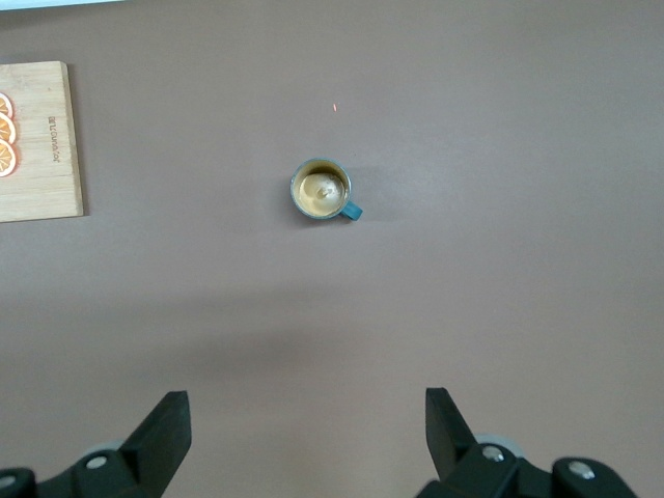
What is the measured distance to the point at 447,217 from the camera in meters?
0.64

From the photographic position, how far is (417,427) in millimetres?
645

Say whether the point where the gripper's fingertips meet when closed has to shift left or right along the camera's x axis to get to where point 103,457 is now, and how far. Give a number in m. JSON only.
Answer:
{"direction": "left", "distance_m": 0.050}

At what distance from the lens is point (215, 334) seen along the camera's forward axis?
2.122 ft

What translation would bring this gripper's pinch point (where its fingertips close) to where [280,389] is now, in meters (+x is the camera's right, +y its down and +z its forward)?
(-0.077, 0.165, 0.485)

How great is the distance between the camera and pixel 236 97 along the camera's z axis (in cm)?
63.4

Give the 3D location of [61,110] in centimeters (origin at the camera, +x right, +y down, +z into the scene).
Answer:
(-43.0, -22.1, 62.6)

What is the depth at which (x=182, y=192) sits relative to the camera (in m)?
0.64

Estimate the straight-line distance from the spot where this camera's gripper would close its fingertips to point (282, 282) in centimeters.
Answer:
48.4

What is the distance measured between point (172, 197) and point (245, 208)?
0.12 metres

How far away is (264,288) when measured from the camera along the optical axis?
644mm

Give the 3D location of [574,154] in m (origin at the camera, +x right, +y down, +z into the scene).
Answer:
(0.379, -0.153, 0.630)

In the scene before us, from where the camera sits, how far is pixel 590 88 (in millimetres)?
625

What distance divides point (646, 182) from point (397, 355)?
0.48m

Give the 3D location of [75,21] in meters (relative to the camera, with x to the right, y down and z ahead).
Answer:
(-0.413, -0.365, 0.633)

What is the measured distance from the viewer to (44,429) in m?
0.66

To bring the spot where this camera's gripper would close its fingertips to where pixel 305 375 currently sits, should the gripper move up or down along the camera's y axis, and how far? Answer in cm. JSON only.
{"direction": "down", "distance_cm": 14.1}

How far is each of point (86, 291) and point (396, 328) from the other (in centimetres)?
50.6

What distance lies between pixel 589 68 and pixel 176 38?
65.3cm

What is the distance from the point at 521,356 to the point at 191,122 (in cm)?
64.7

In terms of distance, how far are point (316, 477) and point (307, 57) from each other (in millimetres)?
677

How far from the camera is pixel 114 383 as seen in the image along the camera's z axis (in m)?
0.65
